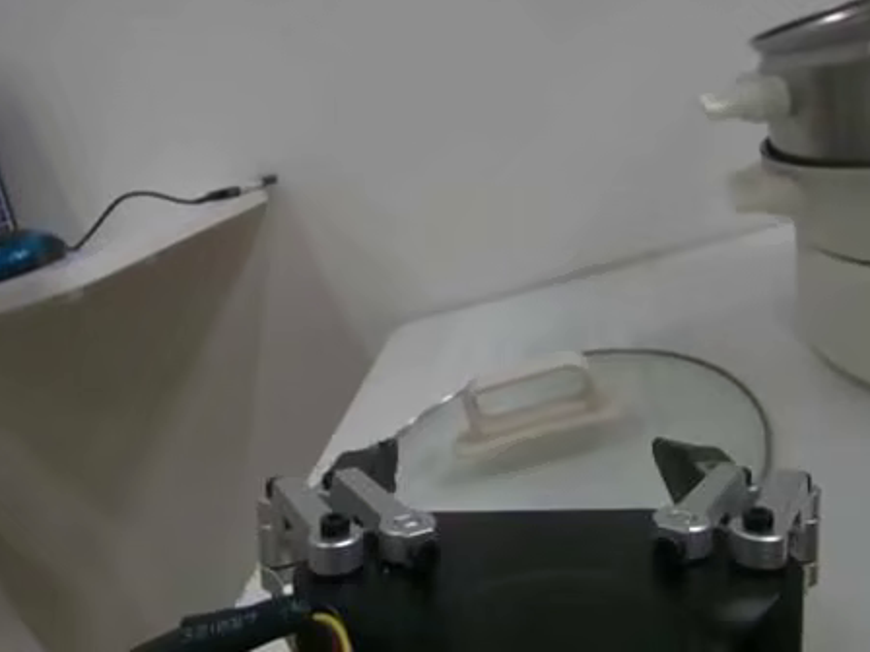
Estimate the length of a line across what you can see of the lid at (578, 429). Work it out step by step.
Physical span ≈ 27.6 cm
Opposite edges: (401, 433), (768, 426)
Span in pixels = √((768 - 401)² + (433 - 426)²) = 367 px
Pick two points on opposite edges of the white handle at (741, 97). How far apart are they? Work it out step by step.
Physical span ≈ 5.4 cm
Opposite edges: (702, 97), (789, 97)
Span in pixels = 789 - 702 = 87 px
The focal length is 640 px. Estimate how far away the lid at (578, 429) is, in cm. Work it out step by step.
Distance = focal length × physical span / span in pixels = 640 × 27.6 / 367 = 48.1 cm
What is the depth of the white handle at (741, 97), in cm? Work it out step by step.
Distance = focal length × physical span / span in pixels = 640 × 5.4 / 87 = 39.7 cm
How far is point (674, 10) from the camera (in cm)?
66.1
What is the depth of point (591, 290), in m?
0.700
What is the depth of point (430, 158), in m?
0.738
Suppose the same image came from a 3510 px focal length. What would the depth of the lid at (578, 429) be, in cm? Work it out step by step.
Distance = focal length × physical span / span in pixels = 3510 × 27.6 / 367 = 264.0 cm
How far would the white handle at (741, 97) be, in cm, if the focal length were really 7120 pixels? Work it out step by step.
Distance = focal length × physical span / span in pixels = 7120 × 5.4 / 87 = 441.9 cm
